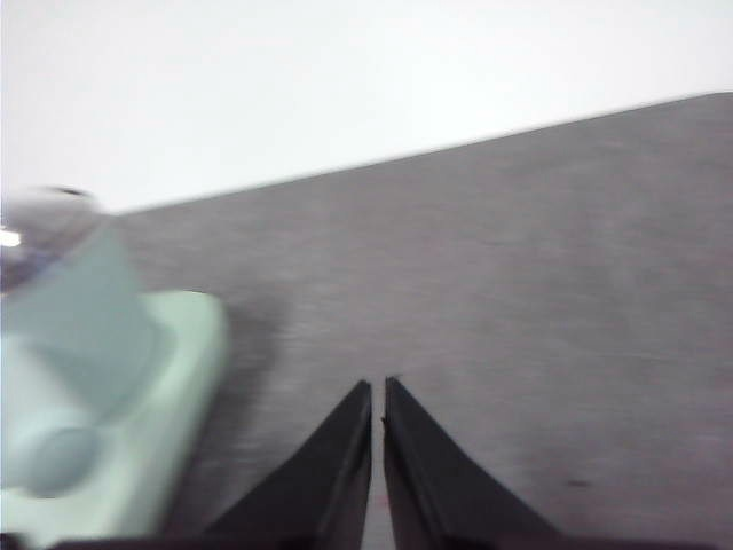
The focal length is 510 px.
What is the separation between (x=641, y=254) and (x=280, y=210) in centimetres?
40.8

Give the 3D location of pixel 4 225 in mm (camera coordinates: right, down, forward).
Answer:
(-194, -25, 270)

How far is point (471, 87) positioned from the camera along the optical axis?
65.0 cm

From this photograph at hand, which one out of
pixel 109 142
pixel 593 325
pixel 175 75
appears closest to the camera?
pixel 593 325

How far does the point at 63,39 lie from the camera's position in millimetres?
647

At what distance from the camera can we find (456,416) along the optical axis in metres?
0.291

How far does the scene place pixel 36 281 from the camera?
22.8cm

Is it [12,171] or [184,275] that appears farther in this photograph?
[12,171]

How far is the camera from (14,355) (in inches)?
8.46

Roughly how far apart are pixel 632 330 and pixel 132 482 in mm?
288

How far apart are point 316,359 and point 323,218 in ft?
0.835

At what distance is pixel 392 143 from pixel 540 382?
0.463 metres

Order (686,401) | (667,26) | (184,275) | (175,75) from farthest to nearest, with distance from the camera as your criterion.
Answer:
(175,75)
(667,26)
(184,275)
(686,401)

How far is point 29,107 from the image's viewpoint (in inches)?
27.23

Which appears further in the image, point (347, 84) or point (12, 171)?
point (12, 171)

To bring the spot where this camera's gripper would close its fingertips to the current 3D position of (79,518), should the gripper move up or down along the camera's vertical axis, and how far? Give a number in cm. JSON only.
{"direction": "down", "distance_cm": 7.2}

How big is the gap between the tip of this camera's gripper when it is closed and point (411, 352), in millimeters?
227

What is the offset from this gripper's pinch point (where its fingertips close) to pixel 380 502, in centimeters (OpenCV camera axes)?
(0.2, 8.3, 13.2)

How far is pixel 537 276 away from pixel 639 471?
177mm

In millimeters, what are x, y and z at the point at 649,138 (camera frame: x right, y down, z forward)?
(306, -151, 580)

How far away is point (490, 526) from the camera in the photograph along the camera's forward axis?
68mm

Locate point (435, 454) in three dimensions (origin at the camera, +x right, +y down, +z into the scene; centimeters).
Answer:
(1.0, 3.0, 8.6)

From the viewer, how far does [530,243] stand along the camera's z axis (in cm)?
43.9

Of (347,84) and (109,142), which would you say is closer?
(347,84)

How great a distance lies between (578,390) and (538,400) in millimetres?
23

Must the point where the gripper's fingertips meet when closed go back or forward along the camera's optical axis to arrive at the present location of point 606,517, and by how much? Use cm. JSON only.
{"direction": "forward", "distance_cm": 10.2}

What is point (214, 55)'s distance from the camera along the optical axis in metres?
0.650
